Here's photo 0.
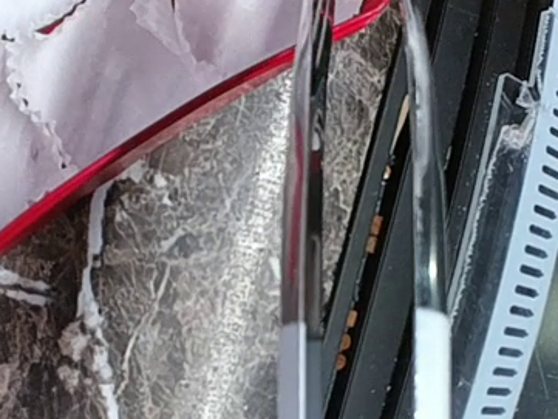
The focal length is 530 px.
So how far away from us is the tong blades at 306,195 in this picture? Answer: About 3.0 in.
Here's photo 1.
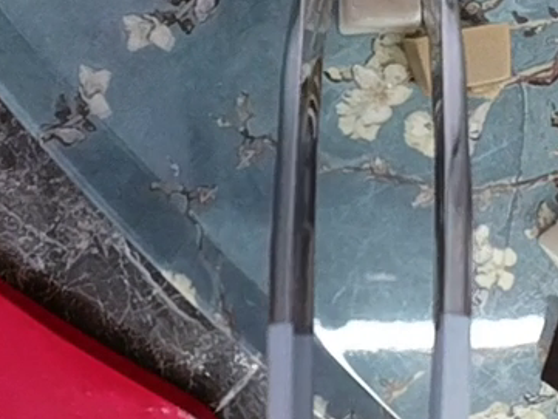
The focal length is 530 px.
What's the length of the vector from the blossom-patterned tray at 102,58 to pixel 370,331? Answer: ~4.4 in
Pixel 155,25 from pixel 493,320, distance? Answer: approx 5.2 in
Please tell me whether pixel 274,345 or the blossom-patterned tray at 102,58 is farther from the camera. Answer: The blossom-patterned tray at 102,58 is further away.
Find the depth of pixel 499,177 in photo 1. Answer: Roughly 5.6 in from the viewpoint.
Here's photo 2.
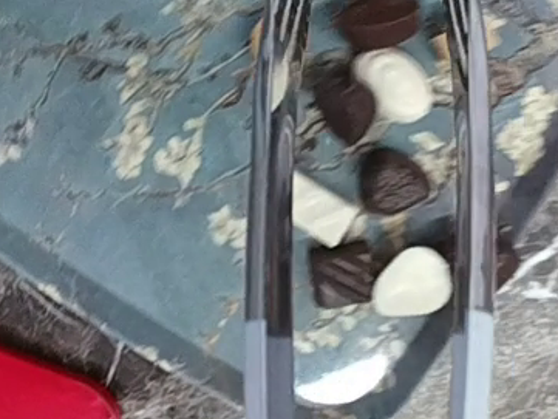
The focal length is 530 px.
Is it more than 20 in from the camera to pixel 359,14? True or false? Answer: false
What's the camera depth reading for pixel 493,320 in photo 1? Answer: Its depth is about 6.0 in.
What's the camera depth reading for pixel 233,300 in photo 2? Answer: About 9.4 in from the camera.
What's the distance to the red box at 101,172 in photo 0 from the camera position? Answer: Around 5.3 in.
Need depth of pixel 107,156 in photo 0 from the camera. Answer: It's roughly 5.2 in from the lens.
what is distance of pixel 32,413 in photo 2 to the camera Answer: Looks like 9.6 in.
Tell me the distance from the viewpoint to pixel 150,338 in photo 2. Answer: Around 9.1 in.
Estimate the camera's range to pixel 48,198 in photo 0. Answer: 5.1 in or so.
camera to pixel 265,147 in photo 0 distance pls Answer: Roughly 8.1 in.
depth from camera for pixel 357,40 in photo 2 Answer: I'd say 8.4 in.
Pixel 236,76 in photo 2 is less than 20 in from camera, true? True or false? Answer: true
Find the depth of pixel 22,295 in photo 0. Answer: It's roughly 6.9 in from the lens.
